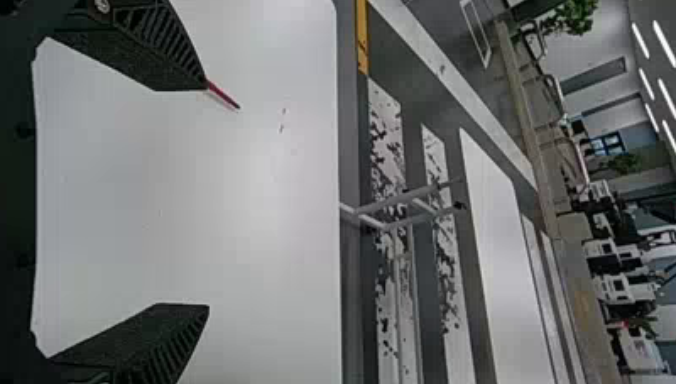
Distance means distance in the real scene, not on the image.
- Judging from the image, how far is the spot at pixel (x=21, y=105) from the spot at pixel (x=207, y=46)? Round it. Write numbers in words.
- fifty centimetres
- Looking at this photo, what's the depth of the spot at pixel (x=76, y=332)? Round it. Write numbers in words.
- thirty-two centimetres
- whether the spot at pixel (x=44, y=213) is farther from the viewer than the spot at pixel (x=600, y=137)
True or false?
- false
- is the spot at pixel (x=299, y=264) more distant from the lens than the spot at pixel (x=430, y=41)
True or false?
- false
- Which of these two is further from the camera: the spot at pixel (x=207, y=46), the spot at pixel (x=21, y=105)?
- the spot at pixel (x=207, y=46)
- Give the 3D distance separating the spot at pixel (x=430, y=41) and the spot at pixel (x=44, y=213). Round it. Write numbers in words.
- four hundred centimetres
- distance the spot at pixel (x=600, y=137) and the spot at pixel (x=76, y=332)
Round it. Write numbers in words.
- one thousand eighty-one centimetres
